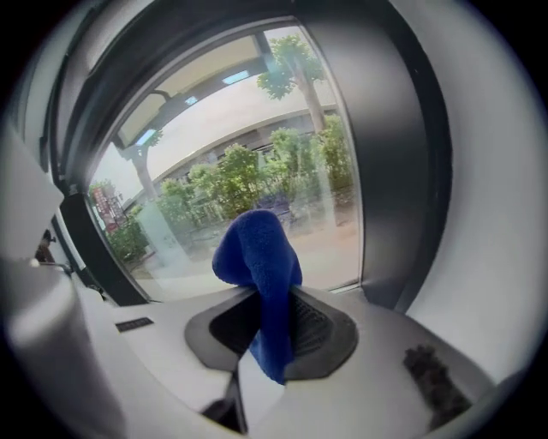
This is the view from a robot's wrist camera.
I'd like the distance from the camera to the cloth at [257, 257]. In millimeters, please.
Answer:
It's 94mm away.
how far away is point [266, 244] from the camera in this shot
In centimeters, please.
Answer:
I'd say 9.7cm.
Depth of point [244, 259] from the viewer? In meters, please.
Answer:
Around 0.099m.
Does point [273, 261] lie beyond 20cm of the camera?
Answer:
no
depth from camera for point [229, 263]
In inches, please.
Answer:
Around 4.1in.
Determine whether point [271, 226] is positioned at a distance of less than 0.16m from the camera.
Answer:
yes
